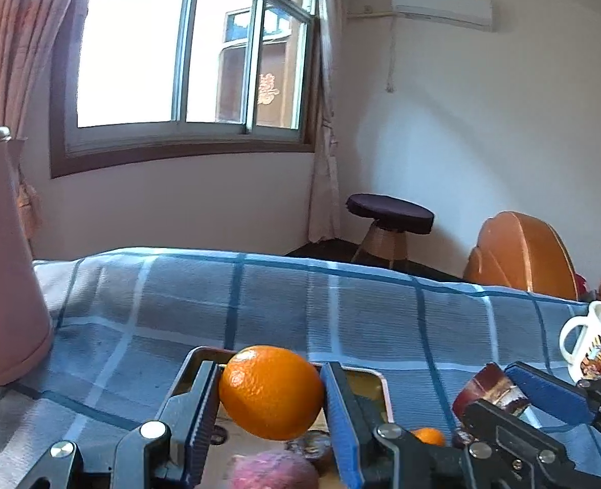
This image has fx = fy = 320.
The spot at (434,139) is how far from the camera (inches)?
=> Approximately 87.2 in.
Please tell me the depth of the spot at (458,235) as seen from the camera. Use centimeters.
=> 230.3 cm, roughly.
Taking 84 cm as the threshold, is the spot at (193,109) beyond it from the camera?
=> yes
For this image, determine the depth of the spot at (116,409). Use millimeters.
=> 189 mm from the camera.
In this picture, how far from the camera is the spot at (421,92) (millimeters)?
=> Somewhere near 2152 mm.
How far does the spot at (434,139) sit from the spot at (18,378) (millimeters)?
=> Roughly 2603 mm.
